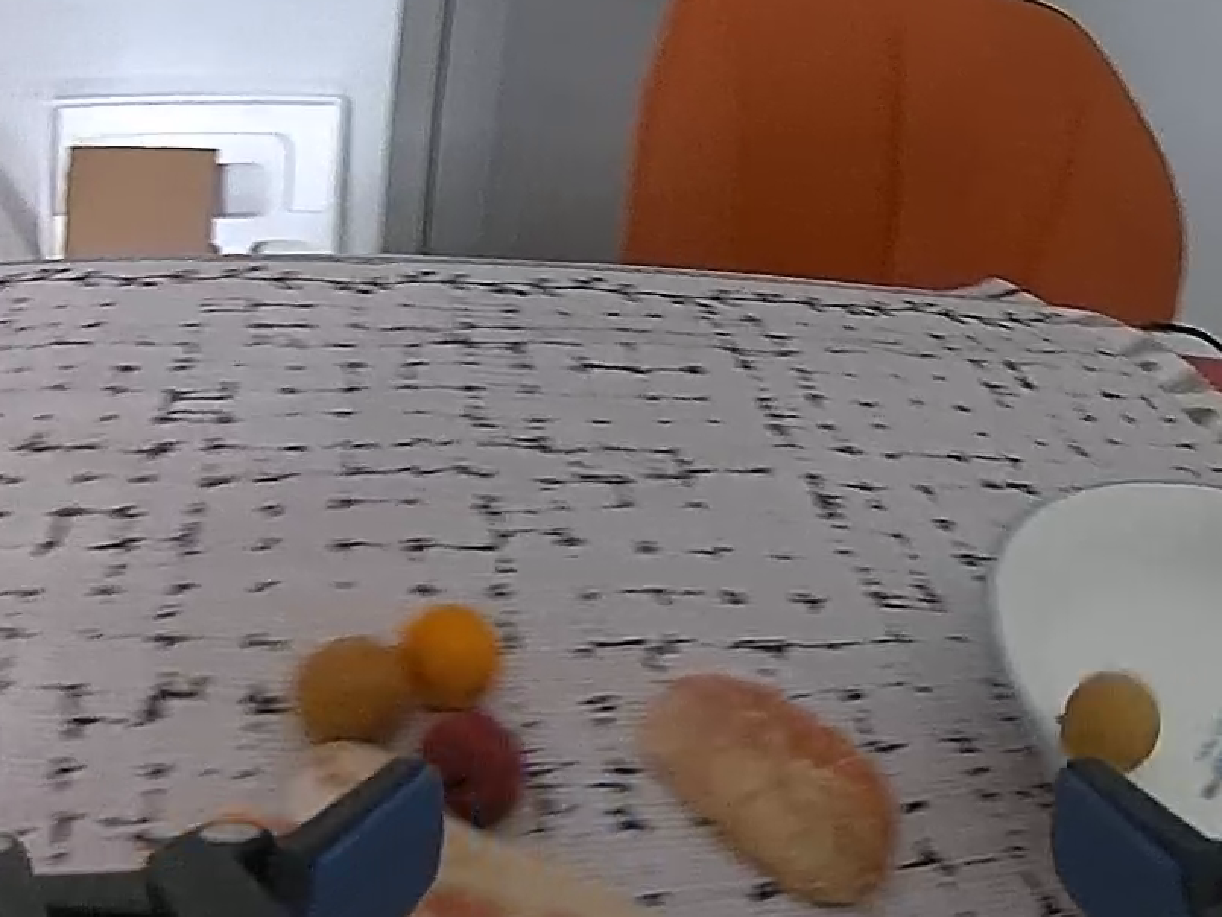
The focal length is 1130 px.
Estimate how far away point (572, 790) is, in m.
0.25
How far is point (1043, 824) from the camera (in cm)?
26.6
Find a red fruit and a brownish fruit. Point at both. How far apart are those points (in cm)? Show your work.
Red fruit: at (471, 750), depth ~ 23.0 cm
Brownish fruit: at (353, 688), depth ~ 23.9 cm
Offset across the image ~ 3.2 cm
Depth offset = 23.9 - 23.0 = 0.9 cm
Straight-line distance = sqrt(offset across the image**2 + depth offset**2) = sqrt(3.2**2 + 0.9**2) = 3.3 cm
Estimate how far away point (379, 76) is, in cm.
152.4
